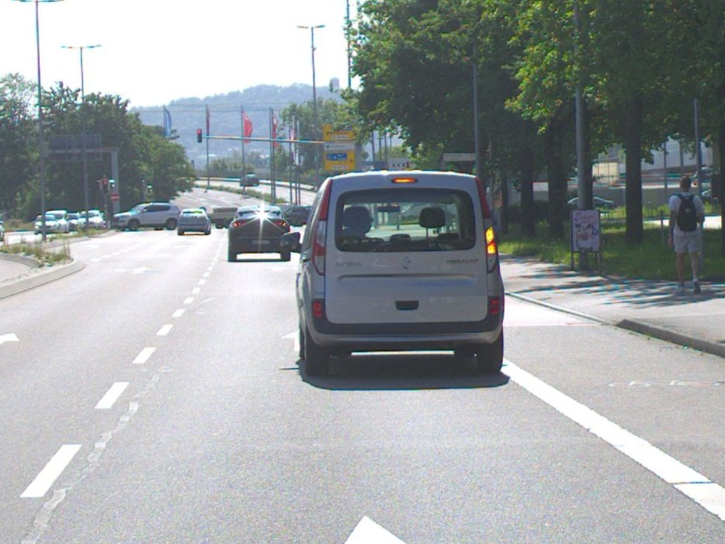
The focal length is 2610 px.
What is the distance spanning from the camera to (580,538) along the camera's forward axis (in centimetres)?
1147

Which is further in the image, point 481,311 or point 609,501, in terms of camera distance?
point 481,311

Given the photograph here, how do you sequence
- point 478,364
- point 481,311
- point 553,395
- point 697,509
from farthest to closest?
1. point 478,364
2. point 481,311
3. point 553,395
4. point 697,509

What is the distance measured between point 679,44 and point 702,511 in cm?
4209

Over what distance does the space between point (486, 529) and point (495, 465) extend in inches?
113

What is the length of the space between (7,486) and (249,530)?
8.38ft

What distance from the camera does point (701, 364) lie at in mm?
23871

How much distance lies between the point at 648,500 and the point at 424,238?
400 inches

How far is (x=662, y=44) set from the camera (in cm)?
5374

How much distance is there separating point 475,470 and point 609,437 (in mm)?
2090

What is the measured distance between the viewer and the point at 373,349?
22769 mm

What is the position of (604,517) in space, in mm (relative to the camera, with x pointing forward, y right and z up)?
(12194, 1133, -1143)

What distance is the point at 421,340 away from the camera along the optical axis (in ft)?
72.6

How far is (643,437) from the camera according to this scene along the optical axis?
16.3 metres

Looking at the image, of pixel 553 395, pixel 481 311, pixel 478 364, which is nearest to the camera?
pixel 553 395

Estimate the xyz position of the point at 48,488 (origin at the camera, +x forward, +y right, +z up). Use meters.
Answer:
(13.87, -1.66, -1.13)

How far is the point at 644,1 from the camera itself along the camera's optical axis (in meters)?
50.7

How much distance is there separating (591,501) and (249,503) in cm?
171

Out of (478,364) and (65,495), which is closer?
(65,495)

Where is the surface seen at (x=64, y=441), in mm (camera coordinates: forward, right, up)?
(16660, -1890, -1067)

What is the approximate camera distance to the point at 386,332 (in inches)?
872

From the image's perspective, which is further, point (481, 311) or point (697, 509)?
point (481, 311)

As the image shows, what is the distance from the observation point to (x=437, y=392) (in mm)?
20754
